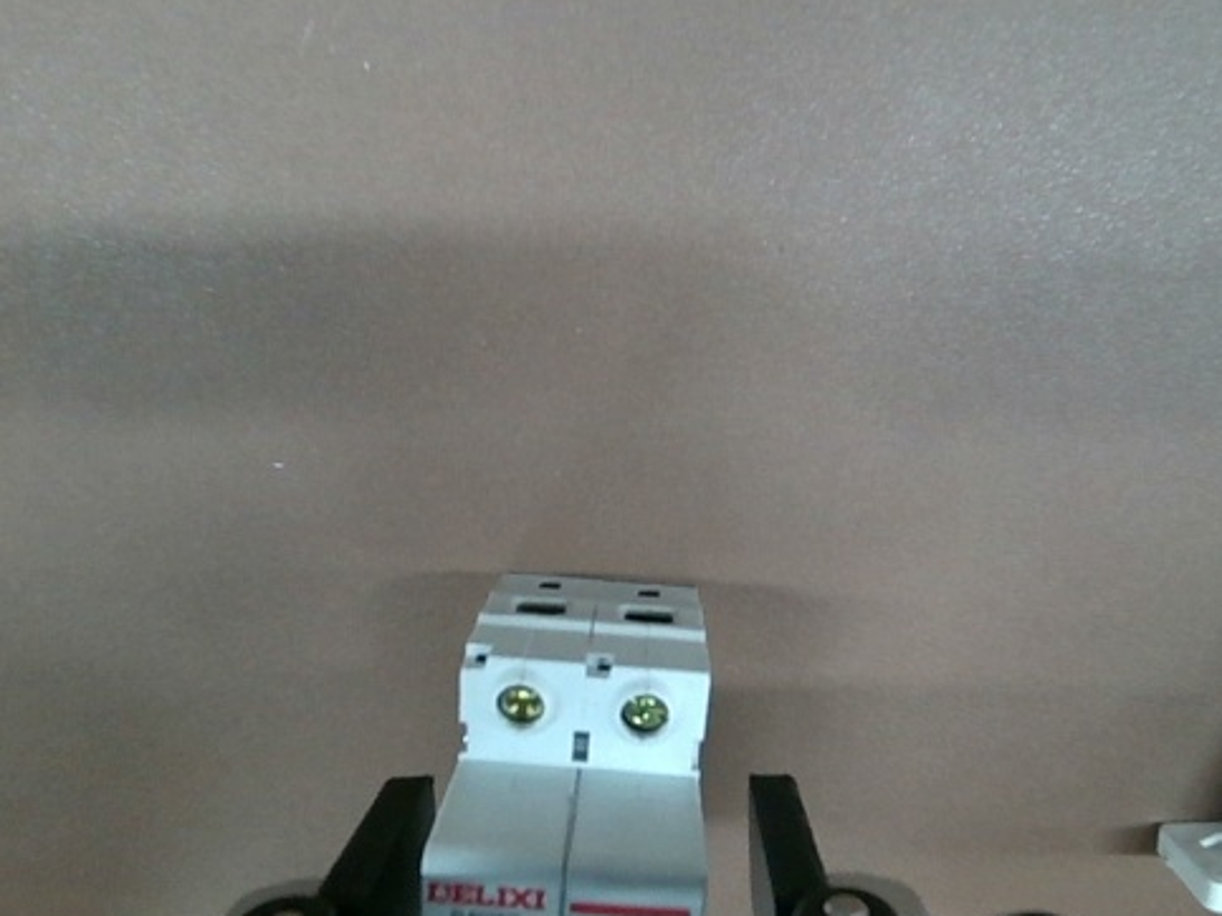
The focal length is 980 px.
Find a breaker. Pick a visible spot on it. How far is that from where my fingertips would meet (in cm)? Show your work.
Where the fingertips would meet: at (589, 823), depth ≈ 16.4 cm
Breaker: at (565, 874), depth ≈ 11.8 cm
Forward = object depth − fingertip depth = 11.8 − 16.4 = -4.6 cm
Right of the fingertips ≈ 0.0 cm
Down from the fingertips ≈ -1.0 cm
Distance = √(forward² + right² + down²) = √((-4.6)² + 0.0² + (-1.0)²) = 4.7 cm
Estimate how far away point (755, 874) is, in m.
0.145
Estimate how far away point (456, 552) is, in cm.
17.7
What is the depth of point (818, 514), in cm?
17.5
